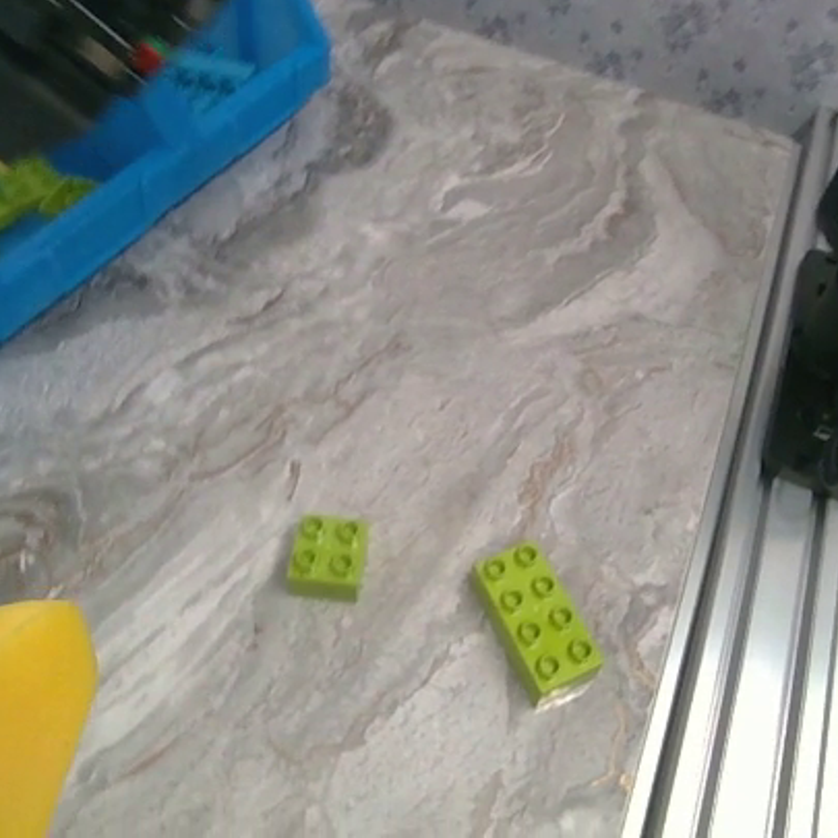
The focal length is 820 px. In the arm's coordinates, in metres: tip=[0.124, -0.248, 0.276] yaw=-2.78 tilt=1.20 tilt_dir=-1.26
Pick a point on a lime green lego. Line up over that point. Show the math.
Lime green lego: pixel (547, 642)
Spot straight below the gripper: below the picture
Offset right in the picture ≈ 0.051 m
Offset up in the picture ≈ 0.105 m
Picture right, in the arm's axes = (cos(yaw), sin(yaw)) = (cos(-2.78), sin(-2.78)) = (-0.935, -0.354)
Picture up, in the arm's axes = (-sin(yaw), cos(yaw)) = (0.354, -0.935)
Move = offset right × picture right + offset up × picture up = 0.051 × (-0.935, -0.354) + 0.105 × (0.354, -0.935) = (-0.011, -0.116) m
Goal = tip + move = (0.124, -0.248) + (-0.011, -0.116) = (0.113, -0.364) m
Length of the move = √((-0.011)² + (-0.116)²) = 0.117 m
Lined up before moving (within 0.02 m)? 0.117 ≥ 0.02, so no
